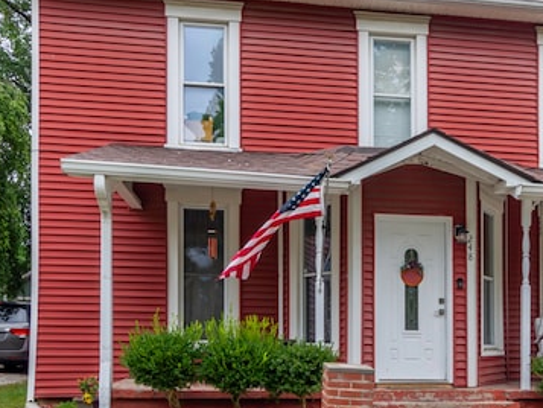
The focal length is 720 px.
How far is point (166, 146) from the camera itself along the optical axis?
935 centimetres

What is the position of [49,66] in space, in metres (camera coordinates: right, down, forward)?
(-2.74, -1.71, 9.29)

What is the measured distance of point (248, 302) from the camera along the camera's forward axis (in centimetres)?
924

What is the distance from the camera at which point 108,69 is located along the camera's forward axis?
9.39 meters

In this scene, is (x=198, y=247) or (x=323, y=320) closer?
(x=323, y=320)

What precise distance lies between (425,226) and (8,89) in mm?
9738

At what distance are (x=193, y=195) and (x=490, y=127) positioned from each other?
4.16 m

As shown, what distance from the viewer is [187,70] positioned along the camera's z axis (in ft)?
31.4

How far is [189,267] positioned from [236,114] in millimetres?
2062

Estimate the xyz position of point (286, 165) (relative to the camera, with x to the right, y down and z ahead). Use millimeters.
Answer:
(187, -463, 8609)

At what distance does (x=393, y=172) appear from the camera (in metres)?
8.58

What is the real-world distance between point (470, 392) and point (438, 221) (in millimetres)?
2051

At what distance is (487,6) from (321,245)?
4412 mm

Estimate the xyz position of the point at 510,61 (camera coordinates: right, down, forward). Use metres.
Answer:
(3.35, -2.00, 9.84)

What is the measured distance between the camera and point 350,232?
8393mm

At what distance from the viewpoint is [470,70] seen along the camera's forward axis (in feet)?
32.1

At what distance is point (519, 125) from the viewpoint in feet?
32.2

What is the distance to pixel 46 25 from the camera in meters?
9.27

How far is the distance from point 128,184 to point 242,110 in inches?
71.5

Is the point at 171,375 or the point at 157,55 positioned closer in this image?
the point at 171,375
